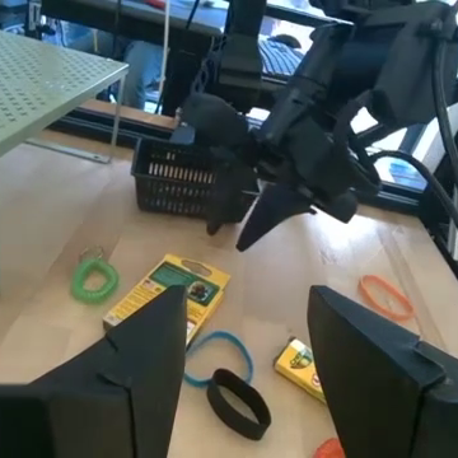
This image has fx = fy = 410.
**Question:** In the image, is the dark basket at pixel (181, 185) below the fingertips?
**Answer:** No.

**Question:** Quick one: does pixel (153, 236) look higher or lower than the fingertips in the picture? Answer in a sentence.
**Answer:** Pixel (153, 236) is higher in the picture.

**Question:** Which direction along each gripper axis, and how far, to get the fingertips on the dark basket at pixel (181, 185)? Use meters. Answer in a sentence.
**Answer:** The TCP reaches the dark basket at pixel (181, 185) after a tool-frame translation of 0.043 m to the left, 0.053 m down and 0.363 m forward.

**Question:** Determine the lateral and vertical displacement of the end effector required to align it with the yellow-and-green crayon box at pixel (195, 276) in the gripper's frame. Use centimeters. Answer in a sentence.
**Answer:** To line the gripper up with the yellow-and-green crayon box at pixel (195, 276) in its own frame, it should move 2.4 cm to the left and 12.1 cm down.

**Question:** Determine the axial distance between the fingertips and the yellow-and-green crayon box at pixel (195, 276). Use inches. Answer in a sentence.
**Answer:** In the gripper's forward direction, the gap from the tips to the yellow-and-green crayon box at pixel (195, 276) measures 10.4 in.

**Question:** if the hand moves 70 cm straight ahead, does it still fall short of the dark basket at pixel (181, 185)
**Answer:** No.

